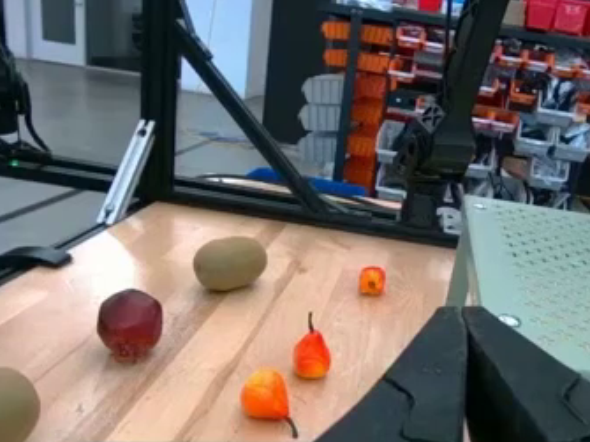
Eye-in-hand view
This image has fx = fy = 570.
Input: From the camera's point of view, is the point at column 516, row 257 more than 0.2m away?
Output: Yes.
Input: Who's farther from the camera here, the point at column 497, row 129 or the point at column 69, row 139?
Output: I think the point at column 69, row 139.
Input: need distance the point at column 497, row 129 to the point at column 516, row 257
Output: Roughly 2.2m in a straight line.
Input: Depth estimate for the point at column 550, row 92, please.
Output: It's about 2.2m away.
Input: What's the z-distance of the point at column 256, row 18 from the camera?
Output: It's about 5.0m away.
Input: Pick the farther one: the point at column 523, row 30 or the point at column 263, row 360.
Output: the point at column 523, row 30
